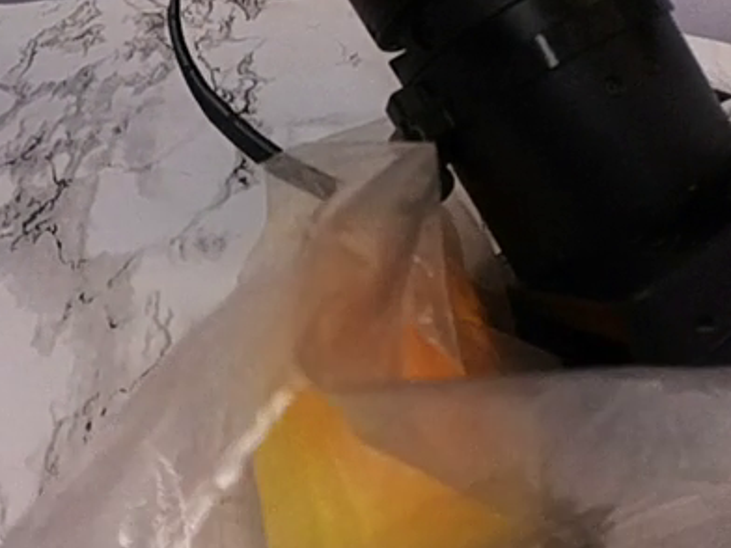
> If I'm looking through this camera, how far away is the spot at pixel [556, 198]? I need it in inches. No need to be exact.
about 4 inches
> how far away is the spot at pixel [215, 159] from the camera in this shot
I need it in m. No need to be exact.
about 0.23 meters
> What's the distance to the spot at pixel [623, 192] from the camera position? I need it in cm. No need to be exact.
about 10 centimeters
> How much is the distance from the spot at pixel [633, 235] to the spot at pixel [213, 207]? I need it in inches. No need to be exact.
about 6 inches
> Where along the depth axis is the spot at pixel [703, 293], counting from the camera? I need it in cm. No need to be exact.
about 8 centimeters
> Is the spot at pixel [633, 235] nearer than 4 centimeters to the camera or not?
no
